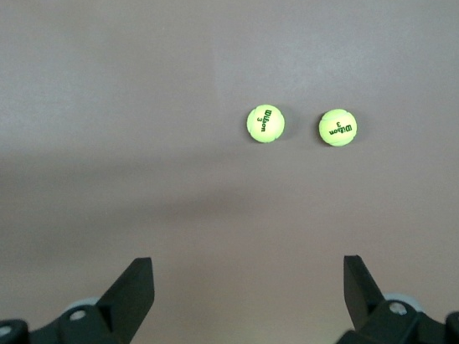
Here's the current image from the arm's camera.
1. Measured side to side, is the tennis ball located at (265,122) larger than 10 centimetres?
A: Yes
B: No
B
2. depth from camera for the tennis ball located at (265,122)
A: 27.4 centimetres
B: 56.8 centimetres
B
